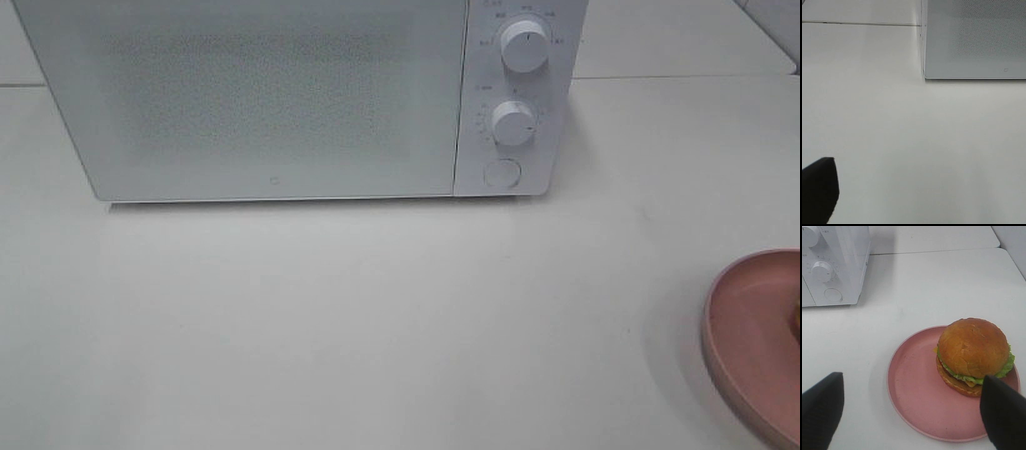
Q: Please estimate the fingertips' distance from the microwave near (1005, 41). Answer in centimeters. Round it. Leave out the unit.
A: 38
